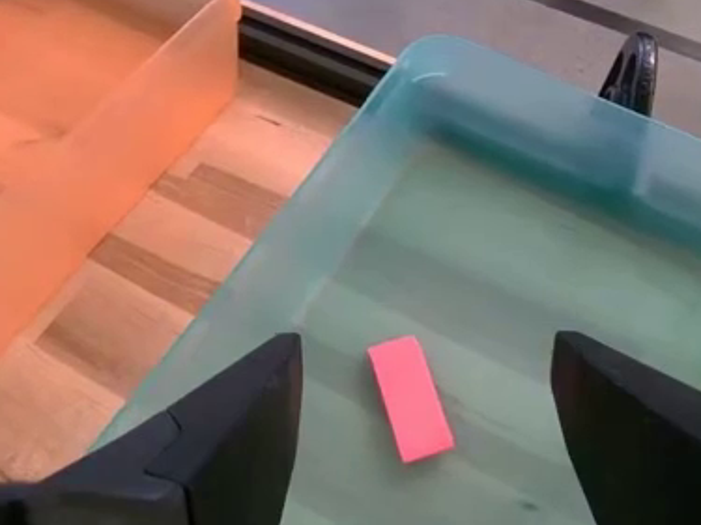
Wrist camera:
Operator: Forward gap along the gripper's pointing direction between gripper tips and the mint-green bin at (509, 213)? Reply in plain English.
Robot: About 18.7 cm, forward only.
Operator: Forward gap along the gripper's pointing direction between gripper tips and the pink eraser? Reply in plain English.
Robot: About 10.0 cm, forward only.
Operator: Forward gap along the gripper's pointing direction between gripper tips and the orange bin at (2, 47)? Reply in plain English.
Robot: About 26.5 cm, forward only.
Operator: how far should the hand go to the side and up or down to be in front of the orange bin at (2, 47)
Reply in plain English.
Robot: Move the gripper 22.4 cm to the left and 4.5 cm up.
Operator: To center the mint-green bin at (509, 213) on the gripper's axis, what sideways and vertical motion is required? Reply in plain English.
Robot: To line the gripper up with the mint-green bin at (509, 213) in its own frame, it should move 5.3 cm to the right and 3.0 cm down.
